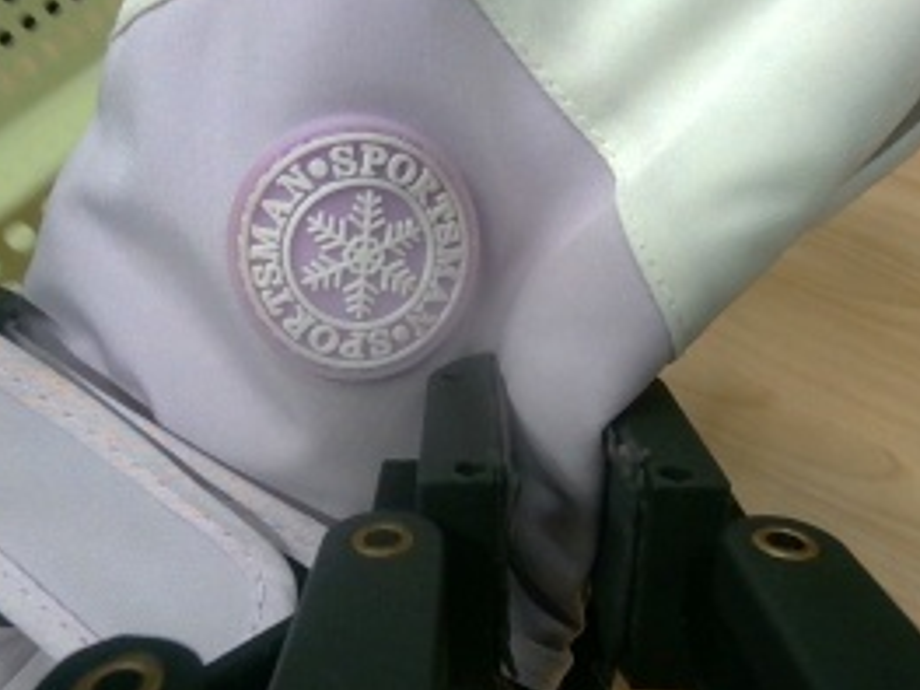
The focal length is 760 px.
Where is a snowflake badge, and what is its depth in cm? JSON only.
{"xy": [355, 222], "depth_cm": 9.2}
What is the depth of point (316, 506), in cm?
9.8
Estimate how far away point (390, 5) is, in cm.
8.6
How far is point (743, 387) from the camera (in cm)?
25.1
